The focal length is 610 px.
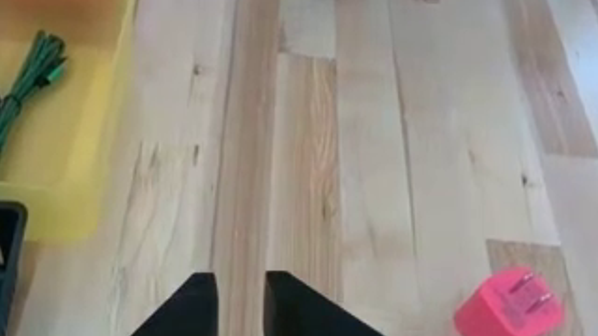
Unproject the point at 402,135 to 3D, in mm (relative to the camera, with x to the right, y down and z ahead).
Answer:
(68, -22, 434)

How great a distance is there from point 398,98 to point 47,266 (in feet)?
0.886

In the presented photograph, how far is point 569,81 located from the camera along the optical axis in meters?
0.493

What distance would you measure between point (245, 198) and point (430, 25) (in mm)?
231

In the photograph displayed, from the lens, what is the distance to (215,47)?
18.07 inches

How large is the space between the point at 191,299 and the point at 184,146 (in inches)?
12.40

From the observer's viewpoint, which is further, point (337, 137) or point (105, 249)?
point (337, 137)

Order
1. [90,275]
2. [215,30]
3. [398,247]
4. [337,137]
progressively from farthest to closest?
[215,30] > [337,137] > [398,247] > [90,275]

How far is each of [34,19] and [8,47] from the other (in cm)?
2.8

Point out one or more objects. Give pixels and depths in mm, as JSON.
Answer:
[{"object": "green stick", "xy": [10, 103], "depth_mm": 367}]

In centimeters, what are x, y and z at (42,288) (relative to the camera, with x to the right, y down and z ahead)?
(-14.3, 6.7, 31.7)

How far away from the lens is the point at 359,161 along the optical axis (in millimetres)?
413

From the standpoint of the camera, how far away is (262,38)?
1.550 ft

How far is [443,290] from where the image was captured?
364mm

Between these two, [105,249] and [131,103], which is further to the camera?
[131,103]

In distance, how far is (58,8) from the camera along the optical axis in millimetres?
416

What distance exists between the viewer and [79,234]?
0.335 meters

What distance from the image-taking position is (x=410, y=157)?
0.422 metres
